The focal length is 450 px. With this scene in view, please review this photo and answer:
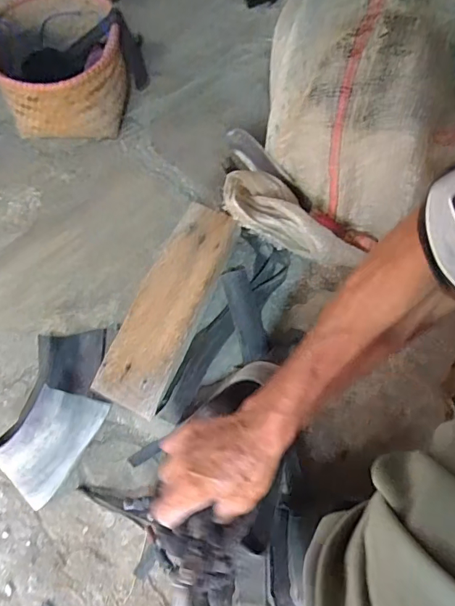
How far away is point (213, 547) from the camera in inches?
15.89

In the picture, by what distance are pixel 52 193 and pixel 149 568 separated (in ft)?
1.929

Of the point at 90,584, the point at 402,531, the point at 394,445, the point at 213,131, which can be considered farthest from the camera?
the point at 213,131

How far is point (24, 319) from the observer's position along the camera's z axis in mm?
654

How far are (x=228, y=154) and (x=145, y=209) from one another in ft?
0.554

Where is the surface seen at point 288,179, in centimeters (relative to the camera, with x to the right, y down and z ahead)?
(9.4, -18.9, 72.5)

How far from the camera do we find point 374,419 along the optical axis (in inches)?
23.78

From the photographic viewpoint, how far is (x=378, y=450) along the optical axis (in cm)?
57.7

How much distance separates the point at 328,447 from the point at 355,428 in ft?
0.156

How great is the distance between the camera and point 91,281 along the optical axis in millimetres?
676

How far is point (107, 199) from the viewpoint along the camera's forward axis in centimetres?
75.0

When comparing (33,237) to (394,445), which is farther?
(33,237)

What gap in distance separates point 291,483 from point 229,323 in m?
0.228

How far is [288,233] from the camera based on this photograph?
0.662 metres

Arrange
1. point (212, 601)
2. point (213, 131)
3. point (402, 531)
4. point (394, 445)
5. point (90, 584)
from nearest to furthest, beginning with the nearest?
1. point (402, 531)
2. point (212, 601)
3. point (90, 584)
4. point (394, 445)
5. point (213, 131)

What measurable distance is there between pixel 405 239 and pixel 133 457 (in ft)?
1.385

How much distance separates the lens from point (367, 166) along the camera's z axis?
0.626 m

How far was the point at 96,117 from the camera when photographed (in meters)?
0.738

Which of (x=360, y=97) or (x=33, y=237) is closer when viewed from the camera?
(x=360, y=97)

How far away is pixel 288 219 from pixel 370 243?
116mm

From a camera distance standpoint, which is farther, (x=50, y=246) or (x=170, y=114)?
(x=170, y=114)

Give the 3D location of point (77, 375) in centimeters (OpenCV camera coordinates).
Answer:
(-21.1, 10.3, 61.9)

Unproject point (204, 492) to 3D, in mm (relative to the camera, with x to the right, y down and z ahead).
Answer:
(-21, 173, 394)
